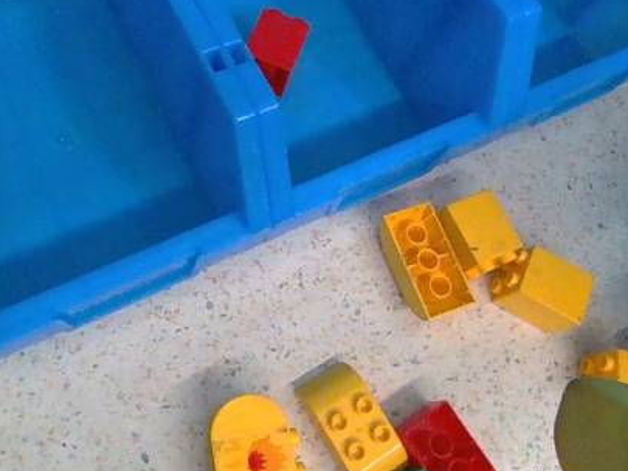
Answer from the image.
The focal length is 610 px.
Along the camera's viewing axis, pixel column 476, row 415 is 357 mm out.
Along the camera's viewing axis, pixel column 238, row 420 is 297 mm out.
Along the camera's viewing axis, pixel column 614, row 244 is 414 mm out.
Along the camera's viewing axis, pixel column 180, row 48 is 282 mm out.
